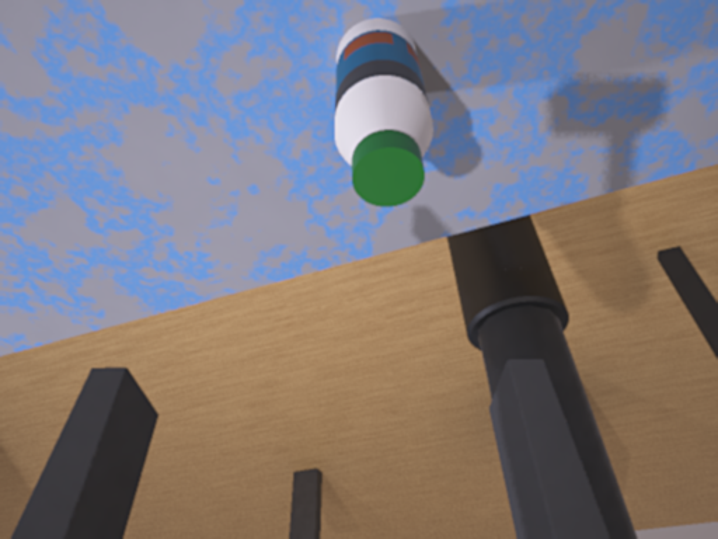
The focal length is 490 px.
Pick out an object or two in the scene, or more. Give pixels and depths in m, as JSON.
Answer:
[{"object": "bottle", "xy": [382, 112], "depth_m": 0.201}]

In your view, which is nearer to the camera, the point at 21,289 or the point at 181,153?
the point at 181,153

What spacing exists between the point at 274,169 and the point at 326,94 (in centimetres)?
6.4

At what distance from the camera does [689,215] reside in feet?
4.422

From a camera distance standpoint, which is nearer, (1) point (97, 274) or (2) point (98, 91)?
(2) point (98, 91)

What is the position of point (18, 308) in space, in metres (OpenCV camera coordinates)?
(-0.299, 0.034, 0.427)

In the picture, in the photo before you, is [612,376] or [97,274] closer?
[97,274]

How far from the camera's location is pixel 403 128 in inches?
7.86

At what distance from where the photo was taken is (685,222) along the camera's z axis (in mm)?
1367

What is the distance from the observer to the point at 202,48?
0.869 ft

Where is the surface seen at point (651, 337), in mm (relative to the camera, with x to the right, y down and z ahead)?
(1078, 251, 1790)

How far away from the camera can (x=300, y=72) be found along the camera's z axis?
276 mm

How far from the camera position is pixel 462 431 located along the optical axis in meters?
2.357

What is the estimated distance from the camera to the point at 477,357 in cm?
186.5

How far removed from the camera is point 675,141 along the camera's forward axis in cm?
31.5

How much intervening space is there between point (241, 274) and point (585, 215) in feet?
3.919

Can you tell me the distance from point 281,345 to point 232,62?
157.5 centimetres

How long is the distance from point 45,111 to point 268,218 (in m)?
0.149
